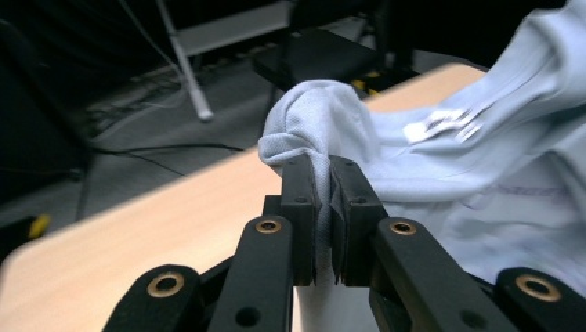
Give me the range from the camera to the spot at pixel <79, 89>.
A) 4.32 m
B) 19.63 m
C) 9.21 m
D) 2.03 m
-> D
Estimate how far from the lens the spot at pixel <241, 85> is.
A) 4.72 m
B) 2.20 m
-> B
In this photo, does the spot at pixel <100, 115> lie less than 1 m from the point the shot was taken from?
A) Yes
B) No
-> B
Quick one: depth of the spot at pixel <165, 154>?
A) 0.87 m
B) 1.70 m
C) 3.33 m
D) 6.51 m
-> B
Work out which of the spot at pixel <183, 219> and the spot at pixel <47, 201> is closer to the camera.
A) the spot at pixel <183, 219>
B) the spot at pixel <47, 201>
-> A
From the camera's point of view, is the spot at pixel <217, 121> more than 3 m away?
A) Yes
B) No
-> B
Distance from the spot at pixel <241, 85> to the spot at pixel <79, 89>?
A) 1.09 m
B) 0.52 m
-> A
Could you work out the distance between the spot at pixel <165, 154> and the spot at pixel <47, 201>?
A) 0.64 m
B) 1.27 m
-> A
